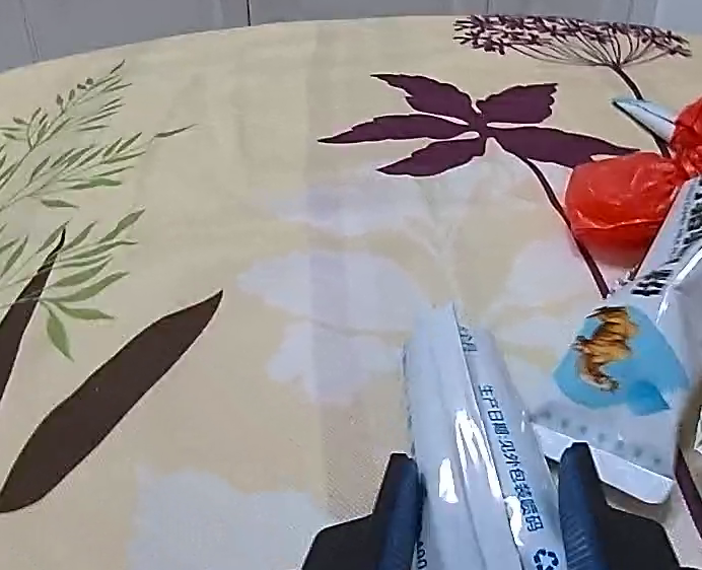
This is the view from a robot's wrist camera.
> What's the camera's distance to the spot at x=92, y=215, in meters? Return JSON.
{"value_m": 0.241}
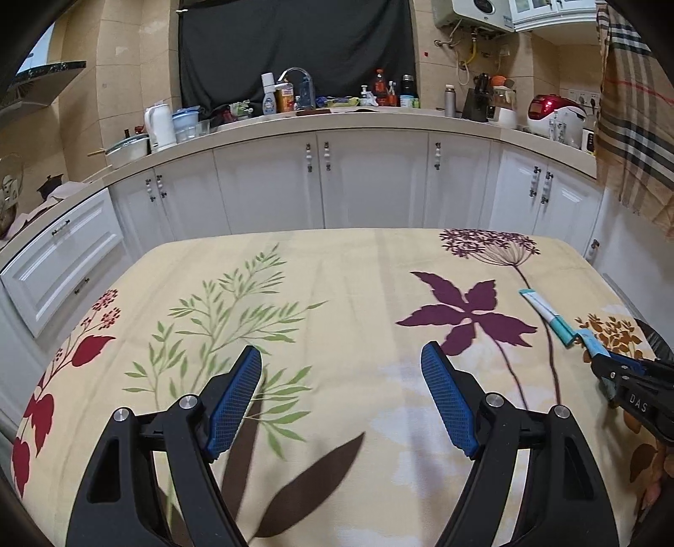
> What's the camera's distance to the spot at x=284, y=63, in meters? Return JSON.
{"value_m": 1.095}
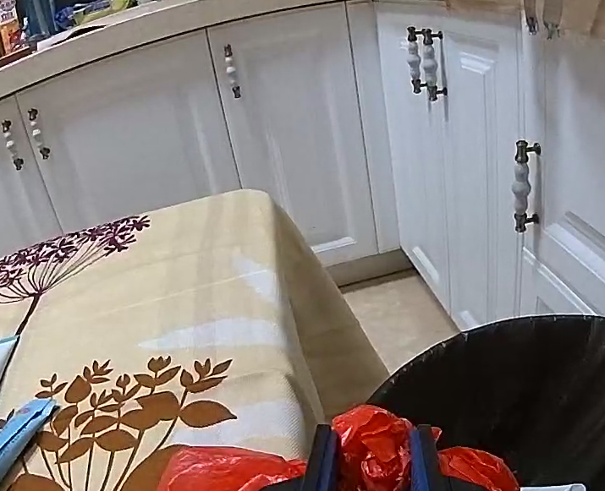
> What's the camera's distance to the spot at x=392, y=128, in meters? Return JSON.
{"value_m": 1.140}
